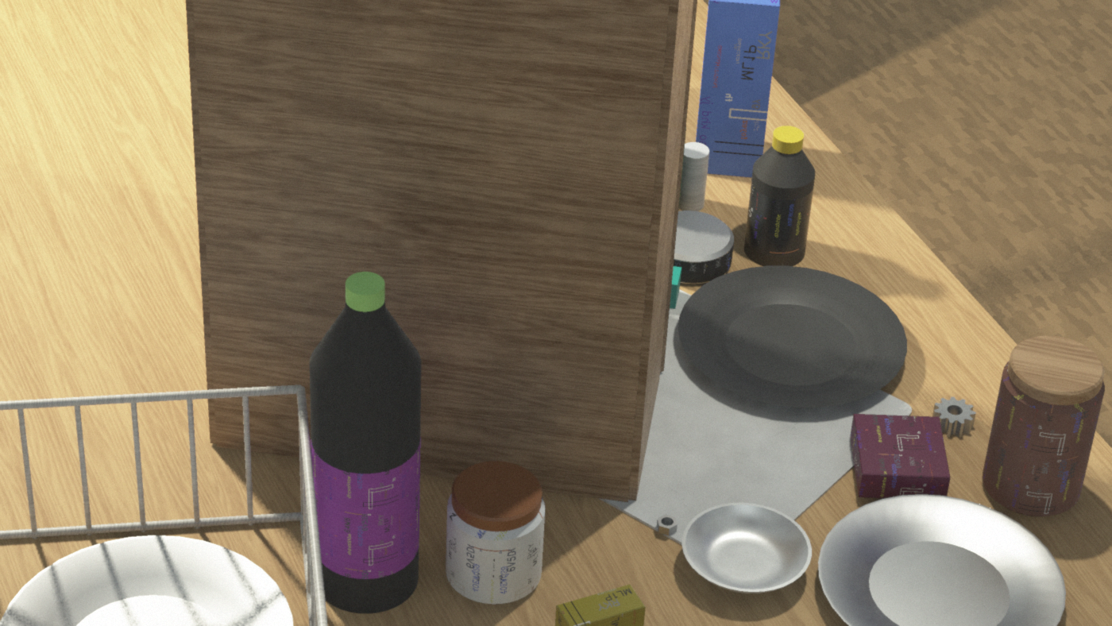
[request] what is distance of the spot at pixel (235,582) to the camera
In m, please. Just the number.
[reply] 2.0
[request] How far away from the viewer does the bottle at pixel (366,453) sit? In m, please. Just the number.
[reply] 1.9
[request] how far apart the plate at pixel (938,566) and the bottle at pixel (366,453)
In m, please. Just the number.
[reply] 0.5
